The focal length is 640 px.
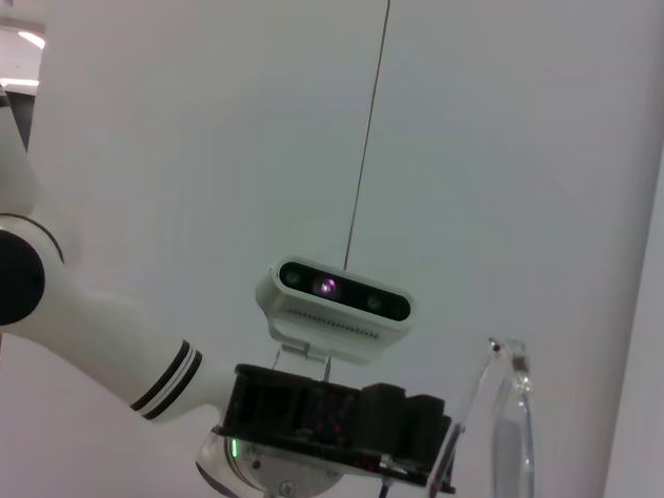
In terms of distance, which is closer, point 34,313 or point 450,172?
point 34,313

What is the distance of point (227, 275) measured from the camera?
2.521 feet

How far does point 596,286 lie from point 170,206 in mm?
548

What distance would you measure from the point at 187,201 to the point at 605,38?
56.5 centimetres

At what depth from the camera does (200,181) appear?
0.76 m

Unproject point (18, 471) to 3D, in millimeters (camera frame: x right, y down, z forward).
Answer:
(-353, 251, 729)

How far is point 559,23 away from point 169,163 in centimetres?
51.5

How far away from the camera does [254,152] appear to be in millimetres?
768

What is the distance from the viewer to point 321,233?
0.78m

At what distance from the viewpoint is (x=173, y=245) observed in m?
0.76

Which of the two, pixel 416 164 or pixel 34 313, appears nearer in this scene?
pixel 34 313

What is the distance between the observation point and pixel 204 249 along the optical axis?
0.76 m

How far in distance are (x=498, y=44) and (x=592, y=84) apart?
13.5 cm

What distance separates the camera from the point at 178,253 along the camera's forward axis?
0.76 m

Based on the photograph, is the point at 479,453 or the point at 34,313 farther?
the point at 479,453

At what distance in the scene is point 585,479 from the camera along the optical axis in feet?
2.75

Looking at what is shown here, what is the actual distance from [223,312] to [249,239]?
94 mm

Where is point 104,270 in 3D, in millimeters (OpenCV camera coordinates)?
(-264, 25, 748)

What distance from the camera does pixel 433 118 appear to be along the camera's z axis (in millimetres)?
797

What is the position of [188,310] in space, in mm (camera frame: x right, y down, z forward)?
(-171, 74, 764)

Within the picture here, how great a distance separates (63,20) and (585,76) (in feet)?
2.08
